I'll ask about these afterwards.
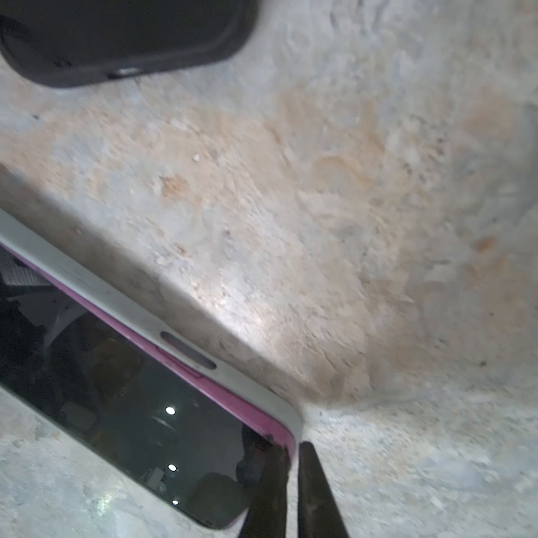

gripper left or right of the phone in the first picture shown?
right
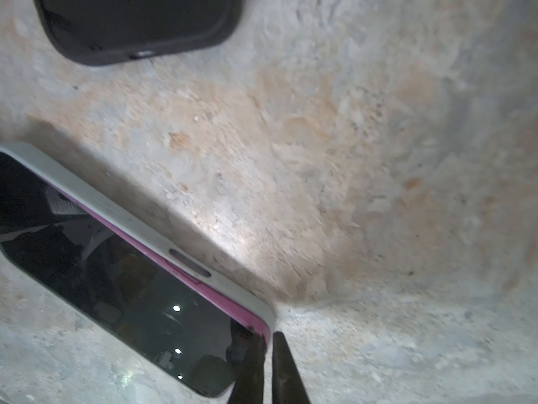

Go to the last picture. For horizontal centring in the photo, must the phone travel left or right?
right
